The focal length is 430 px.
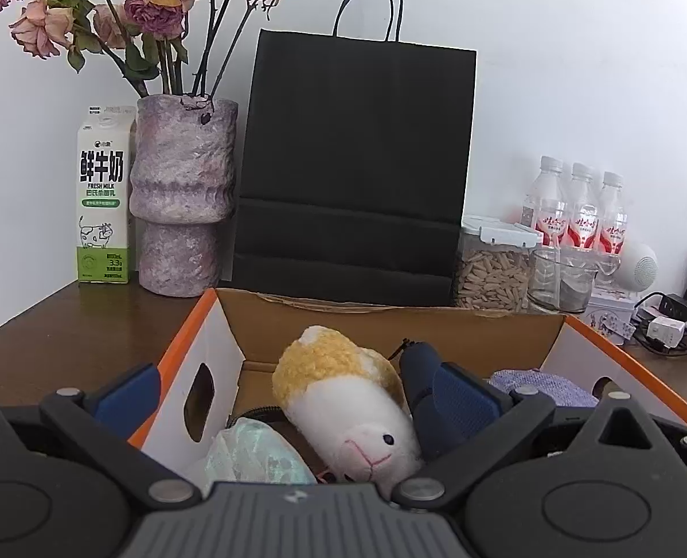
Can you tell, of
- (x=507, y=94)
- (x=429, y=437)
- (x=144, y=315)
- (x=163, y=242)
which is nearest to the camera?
(x=429, y=437)

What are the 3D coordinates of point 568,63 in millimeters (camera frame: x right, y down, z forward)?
(353, -320, 529)

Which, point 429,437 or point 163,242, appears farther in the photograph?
point 163,242

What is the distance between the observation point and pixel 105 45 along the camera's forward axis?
378 mm

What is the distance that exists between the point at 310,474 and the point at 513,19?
63.3 cm

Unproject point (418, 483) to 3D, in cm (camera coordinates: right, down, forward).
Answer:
(1.3, 3.3, 6.4)

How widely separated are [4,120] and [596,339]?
86.4 centimetres

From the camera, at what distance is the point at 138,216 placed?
0.457 meters

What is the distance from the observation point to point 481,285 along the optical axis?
0.505 m

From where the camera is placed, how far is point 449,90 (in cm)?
43.3

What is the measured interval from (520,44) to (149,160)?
534 mm

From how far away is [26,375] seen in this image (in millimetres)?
275

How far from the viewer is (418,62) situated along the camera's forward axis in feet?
1.414

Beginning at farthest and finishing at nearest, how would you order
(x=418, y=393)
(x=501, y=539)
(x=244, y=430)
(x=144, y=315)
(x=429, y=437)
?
(x=144, y=315)
(x=418, y=393)
(x=429, y=437)
(x=244, y=430)
(x=501, y=539)

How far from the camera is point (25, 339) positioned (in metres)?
0.327

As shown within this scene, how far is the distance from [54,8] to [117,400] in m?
0.438

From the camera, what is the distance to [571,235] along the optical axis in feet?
1.813

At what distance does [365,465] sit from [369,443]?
12 mm

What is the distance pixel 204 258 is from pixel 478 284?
335 mm

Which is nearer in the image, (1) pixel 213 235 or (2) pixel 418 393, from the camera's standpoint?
(2) pixel 418 393

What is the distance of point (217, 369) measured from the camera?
0.285m

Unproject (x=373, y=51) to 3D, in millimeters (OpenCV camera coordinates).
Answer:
(38, -254, 433)

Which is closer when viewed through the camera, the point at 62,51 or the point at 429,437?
the point at 429,437
